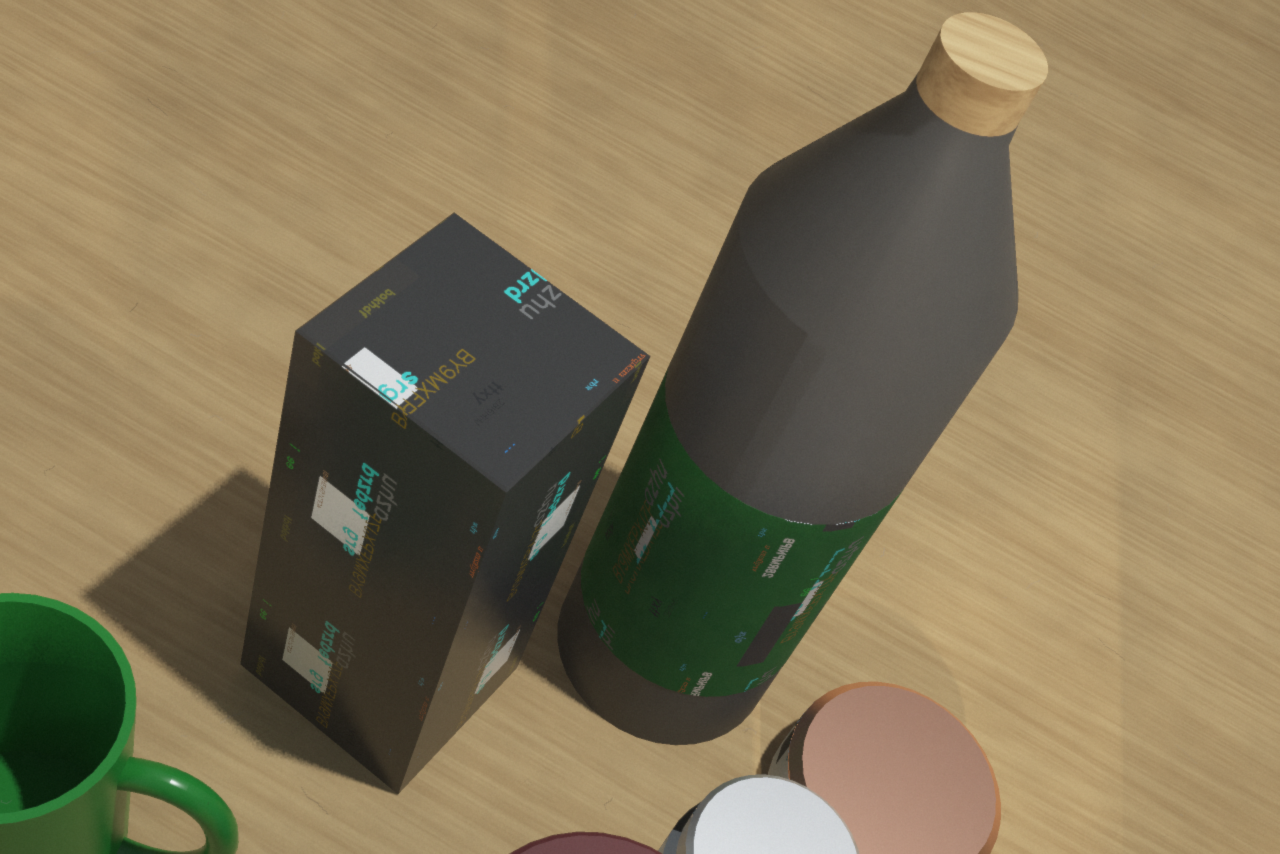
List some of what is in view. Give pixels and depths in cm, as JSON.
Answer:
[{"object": "bottle", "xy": [805, 392], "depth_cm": 47.1}]

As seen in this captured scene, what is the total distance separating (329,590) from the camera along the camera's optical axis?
53.3cm

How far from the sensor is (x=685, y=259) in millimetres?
798

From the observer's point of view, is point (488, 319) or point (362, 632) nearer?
point (488, 319)

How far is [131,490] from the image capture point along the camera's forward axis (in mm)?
638

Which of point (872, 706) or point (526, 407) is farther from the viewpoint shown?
point (872, 706)

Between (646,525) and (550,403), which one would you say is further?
(646,525)

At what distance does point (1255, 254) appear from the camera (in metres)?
0.924

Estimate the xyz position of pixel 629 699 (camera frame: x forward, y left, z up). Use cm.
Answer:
(61.5, 0.4, -10.2)

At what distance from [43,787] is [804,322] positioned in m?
0.306

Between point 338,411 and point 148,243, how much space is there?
286 millimetres

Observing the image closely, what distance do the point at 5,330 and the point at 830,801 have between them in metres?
0.378

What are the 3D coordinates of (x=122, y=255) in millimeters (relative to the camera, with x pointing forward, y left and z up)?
(706, 223, 74)

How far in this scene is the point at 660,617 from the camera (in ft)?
1.880

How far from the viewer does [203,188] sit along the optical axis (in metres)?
0.742

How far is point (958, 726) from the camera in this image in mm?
632

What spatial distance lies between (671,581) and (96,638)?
186 mm

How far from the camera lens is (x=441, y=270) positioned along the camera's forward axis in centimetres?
48.6
